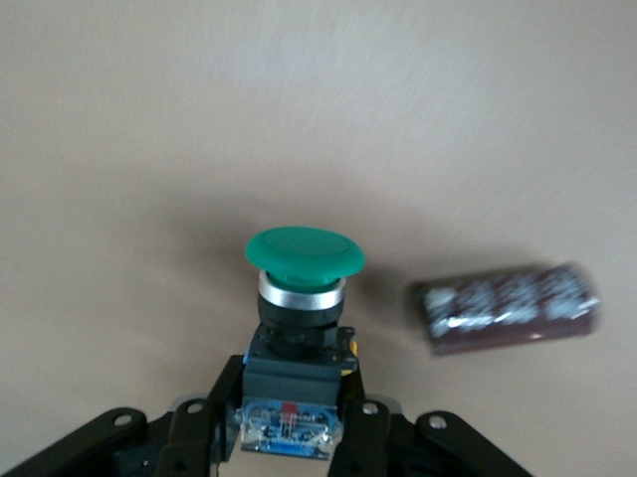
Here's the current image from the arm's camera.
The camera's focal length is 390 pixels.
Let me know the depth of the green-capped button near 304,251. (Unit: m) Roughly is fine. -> It's about 0.12 meters away.
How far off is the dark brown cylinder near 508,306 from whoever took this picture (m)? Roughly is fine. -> 0.14 meters, roughly.
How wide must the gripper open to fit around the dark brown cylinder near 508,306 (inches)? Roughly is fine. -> It measures about 1 inch.
